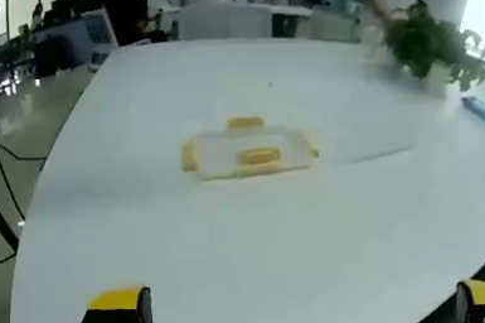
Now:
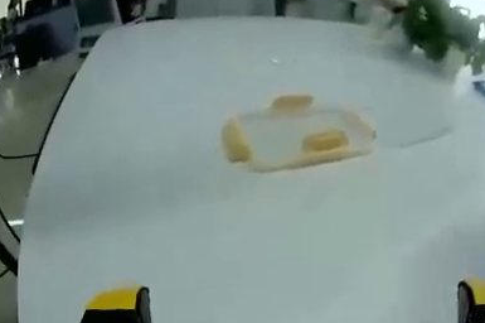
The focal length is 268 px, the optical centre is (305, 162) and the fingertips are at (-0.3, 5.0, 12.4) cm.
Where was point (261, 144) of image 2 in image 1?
[209, 158]
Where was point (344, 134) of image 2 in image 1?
[278, 151]
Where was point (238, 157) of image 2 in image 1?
[189, 167]
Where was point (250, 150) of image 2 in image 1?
[197, 162]
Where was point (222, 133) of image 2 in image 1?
[182, 147]
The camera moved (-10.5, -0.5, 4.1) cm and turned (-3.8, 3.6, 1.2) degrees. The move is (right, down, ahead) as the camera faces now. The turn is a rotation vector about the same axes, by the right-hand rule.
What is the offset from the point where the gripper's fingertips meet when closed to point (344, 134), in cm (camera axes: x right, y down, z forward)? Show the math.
In image 1: (278, 151)
Lens distortion: small
Without the rotation = (278, 151) rotated by (3.8, -3.6, -1.2) degrees = (260, 134)
Shift in x = 260 - 344 = -84 px
Pixels from centre = 260 - 305 = -45 px
Depth = (focal length · move right - pixels from centre · move ahead) / shift = (268 · (-10.5) - (-45) · 4.1) / (-84) = (-2814 - (-184.5)) / (-84) = -2629.5 / (-84) = 31.3 cm
Right of the camera = (x - centre x) · depth / focal length = (344 - 305) · 31.3 / 268 = 4.6 cm
Down from the camera = (y - centre y) · depth / focal length = (134 - 162) · 31.3 / 268 = -3.3 cm
From the fingertips = (right, down, depth) - fingertips = (4.6, -3.3, 31.3) - (-0.3, 5.0, 12.4) = (4.9, -8.3, 18.9) cm
Between the fingers? no
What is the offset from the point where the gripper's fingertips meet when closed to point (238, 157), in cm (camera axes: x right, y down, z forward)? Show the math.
In image 1: (189, 167)
Lens distortion: too large to triangulate
Depth by eye ≈ 29.7 cm
Right of the camera = (x - centre x) · depth / focal length = (238 - 305) · 29.7 / 268 = -7.4 cm
Down from the camera = (y - centre y) · depth / focal length = (157 - 162) · 29.7 / 268 = -0.6 cm
From the fingertips = (right, down, depth) - fingertips = (-7.4, -0.6, 29.7) - (-0.3, 5.0, 12.4) = (-7.1, -5.6, 17.3) cm
Between the fingers? no
